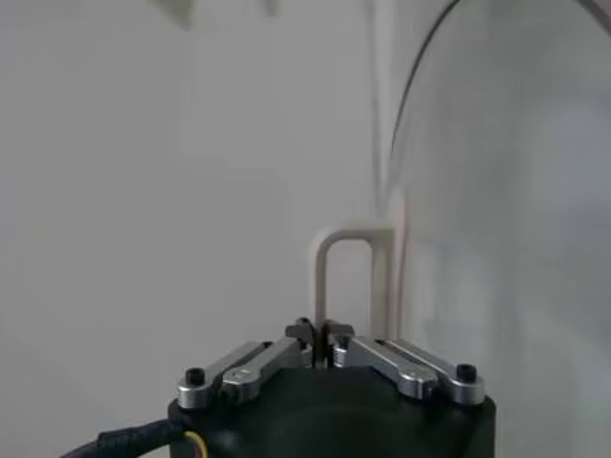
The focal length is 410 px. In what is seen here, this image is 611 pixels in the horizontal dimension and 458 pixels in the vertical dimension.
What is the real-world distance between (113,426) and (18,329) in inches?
8.45

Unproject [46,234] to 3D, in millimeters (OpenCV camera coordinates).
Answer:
(-385, 8, 594)

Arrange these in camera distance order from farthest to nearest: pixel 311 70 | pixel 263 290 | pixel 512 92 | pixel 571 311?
pixel 263 290, pixel 311 70, pixel 512 92, pixel 571 311

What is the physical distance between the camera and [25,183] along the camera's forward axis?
0.58m

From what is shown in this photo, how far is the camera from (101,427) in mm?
646

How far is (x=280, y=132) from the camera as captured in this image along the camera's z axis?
0.57 meters

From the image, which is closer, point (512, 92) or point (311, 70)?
point (512, 92)

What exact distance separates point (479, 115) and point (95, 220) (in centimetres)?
53.8

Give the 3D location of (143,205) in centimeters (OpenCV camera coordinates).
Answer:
(-23.6, -3.3, 58.9)

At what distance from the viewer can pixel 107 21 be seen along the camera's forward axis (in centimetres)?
54.8

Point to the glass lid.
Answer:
(543, 187)

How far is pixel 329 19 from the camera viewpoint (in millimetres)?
554

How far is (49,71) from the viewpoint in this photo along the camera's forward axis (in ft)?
1.83

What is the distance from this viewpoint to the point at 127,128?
1.874ft

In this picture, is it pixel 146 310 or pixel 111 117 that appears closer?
pixel 111 117

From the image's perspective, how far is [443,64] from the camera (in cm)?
31.5

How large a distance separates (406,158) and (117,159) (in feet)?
1.32

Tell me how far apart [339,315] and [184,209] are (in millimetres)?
278
